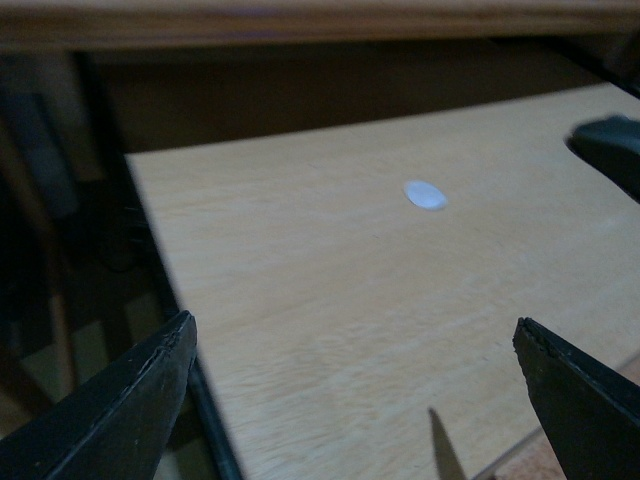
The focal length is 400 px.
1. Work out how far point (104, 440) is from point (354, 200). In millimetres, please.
169 millimetres or so.
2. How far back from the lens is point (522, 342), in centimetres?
About 10.0 centimetres from the camera.
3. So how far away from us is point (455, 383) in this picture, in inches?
Its depth is about 6.1 inches.
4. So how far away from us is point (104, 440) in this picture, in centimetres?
Point (104, 440) sits about 6.5 centimetres away.
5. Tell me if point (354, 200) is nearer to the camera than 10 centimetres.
No.
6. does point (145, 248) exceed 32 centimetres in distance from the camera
No.
